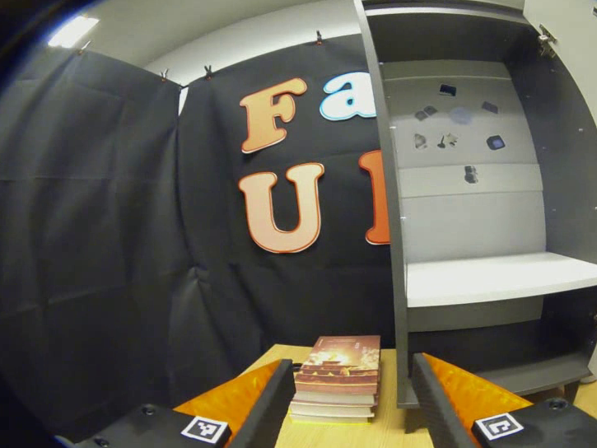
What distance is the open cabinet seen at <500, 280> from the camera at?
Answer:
0.291 m
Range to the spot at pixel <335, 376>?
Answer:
0.451 m
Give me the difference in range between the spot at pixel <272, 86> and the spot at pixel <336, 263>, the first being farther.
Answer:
0.126 m
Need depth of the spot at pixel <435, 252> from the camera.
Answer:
0.561 m
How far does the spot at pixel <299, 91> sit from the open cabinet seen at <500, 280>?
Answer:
0.931 m
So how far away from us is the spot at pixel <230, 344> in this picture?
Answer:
0.974 m
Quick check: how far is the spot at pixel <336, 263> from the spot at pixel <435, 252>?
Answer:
0.325 m
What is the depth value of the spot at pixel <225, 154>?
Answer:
1.004 m
